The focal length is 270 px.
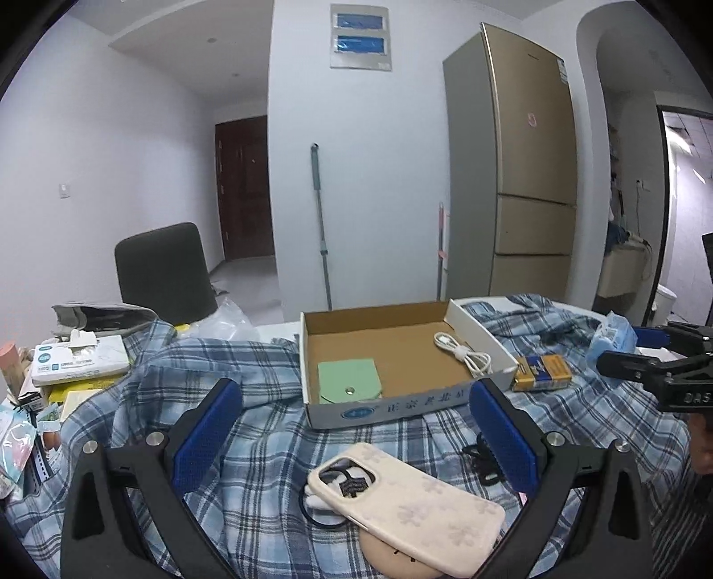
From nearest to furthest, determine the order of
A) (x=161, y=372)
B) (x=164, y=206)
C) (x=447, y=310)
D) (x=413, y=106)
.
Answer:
(x=161, y=372), (x=447, y=310), (x=413, y=106), (x=164, y=206)

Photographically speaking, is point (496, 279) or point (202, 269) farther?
point (496, 279)

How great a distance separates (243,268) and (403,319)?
350.7 cm

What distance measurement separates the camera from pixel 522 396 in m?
0.270

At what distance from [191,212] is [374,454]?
3.344 metres

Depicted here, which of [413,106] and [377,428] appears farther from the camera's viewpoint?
[413,106]

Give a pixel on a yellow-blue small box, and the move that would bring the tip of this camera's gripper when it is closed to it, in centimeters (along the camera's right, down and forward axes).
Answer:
(542, 372), offset (23.3, 5.5, 14.7)

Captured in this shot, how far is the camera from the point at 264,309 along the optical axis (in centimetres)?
232.7

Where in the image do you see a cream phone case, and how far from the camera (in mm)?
(406,503), 153 mm

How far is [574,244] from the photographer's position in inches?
46.08

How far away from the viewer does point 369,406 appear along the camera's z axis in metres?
0.242

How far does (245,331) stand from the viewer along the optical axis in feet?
1.219

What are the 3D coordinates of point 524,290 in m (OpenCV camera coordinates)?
(0.774, -0.046, 1.094)

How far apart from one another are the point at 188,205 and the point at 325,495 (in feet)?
10.898

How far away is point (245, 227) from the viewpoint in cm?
372.9

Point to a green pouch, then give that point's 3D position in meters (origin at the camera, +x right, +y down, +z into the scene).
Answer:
[350,381], at (-0.007, 0.093, 0.307)

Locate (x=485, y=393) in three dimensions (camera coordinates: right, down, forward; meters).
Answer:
(0.050, 0.036, 0.093)

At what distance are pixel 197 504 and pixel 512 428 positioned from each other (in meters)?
0.221

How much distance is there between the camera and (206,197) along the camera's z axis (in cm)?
310.3

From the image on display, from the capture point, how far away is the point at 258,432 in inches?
9.58

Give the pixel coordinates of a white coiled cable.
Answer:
(464, 354)

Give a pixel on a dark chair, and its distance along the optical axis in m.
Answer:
[165,272], 0.796 m
